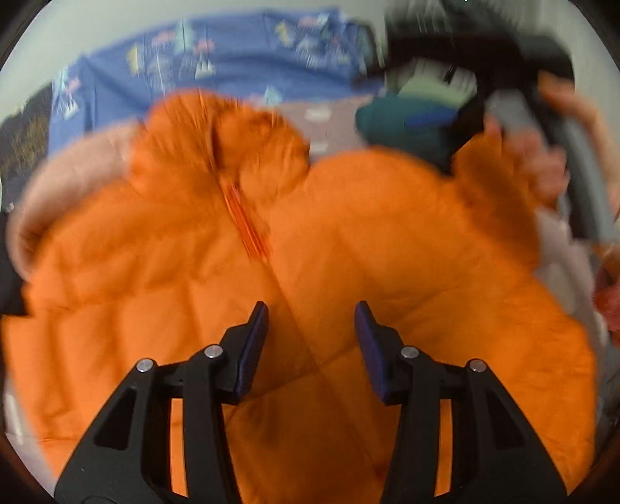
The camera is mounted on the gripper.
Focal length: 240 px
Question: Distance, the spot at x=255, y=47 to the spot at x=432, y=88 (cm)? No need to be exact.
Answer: 80

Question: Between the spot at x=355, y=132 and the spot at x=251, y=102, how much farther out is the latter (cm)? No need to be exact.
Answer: 24

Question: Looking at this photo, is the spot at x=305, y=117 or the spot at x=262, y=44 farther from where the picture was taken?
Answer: spot at x=262, y=44

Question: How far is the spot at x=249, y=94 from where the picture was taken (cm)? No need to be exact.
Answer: 72

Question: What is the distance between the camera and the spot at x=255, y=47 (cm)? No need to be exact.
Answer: 65

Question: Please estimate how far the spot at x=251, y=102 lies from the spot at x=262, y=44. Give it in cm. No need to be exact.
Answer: 26

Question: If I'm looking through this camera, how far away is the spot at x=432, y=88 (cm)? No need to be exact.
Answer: 82

